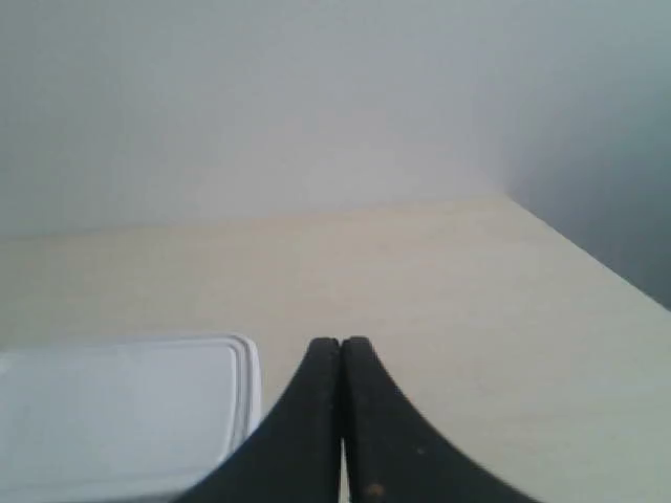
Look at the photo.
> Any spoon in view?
no
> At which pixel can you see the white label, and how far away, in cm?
I'd need a view that shows the white label, and this one doesn't.
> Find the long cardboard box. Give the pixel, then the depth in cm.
The camera can't see the long cardboard box from here.
